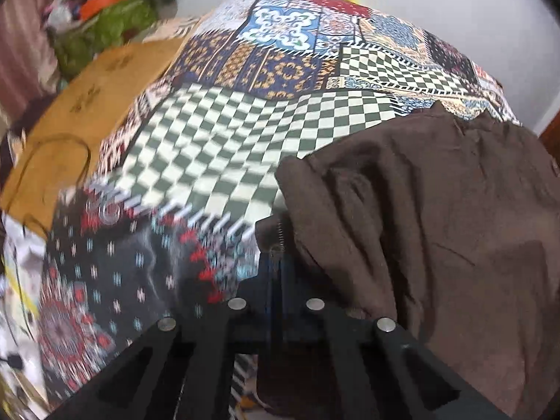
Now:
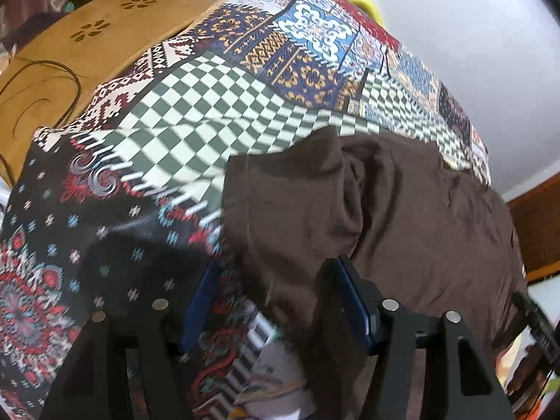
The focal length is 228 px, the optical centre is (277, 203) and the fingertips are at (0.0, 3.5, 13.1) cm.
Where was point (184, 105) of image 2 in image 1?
[172, 135]
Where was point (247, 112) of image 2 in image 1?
[232, 123]
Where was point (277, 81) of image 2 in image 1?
[254, 86]
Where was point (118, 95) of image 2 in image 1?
[117, 145]
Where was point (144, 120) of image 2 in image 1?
[141, 158]
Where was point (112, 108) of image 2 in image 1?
[114, 157]
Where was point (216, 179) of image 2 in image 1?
[199, 184]
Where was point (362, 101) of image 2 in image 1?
[342, 74]
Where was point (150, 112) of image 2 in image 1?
[145, 150]
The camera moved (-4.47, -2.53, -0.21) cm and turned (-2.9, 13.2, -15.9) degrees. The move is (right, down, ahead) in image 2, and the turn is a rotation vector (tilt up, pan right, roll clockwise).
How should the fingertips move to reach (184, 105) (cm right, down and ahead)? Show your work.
Match in image 1: (172, 135)
Lens distortion: large, but it has little effect on this depth
Corrected for the turn = (172, 135) rotated by (2.9, -13.2, 15.9) degrees = (127, 73)
Parallax in x = 127 - 184 = -57 px
Pixels from centre = 127 - 277 = -150 px
Depth = (focal length * move right - pixels from centre * move ahead) / parallax = (228 * (-4.47) - (-150) * (-0.21)) / (-57) = (-1019.16 - 31.5) / (-57) = -1050.66 / (-57) = 18.4 cm
Right of the camera: about -8.6 cm
Down from the camera: about -9.0 cm
From the fingertips = (right, down, depth) - fingertips = (-8.6, -9.0, 18.4) - (0.0, 3.5, 13.1) = (-8.6, -12.5, 5.3) cm
Between the fingers? no
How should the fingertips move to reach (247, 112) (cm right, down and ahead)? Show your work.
Match in image 1: (232, 123)
Lens distortion: small
Corrected for the turn = (232, 123) rotated by (2.9, -13.2, 15.9) degrees = (201, 86)
Parallax in x = 201 - 247 = -46 px
Pixels from centre = 201 - 277 = -76 px
Depth = (focal length * move right - pixels from centre * move ahead) / parallax = (228 * (-4.47) - (-76) * (-0.21)) / (-46) = (-1019.16 - 15.96) / (-46) = -1035.12 / (-46) = 22.5 cm
Right of the camera: about -3.2 cm
Down from the camera: about -9.5 cm
From the fingertips = (right, down, depth) - fingertips = (-3.2, -9.5, 22.5) - (0.0, 3.5, 13.1) = (-3.2, -13.0, 9.4) cm
Between the fingers? no
